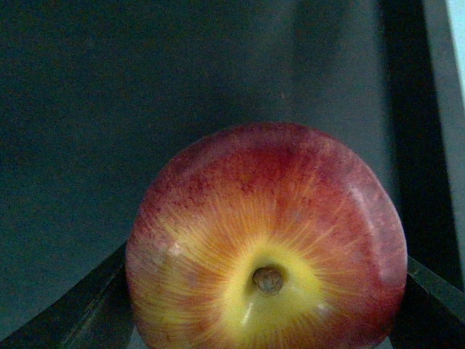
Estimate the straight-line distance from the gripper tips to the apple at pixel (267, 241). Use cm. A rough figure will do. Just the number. 4
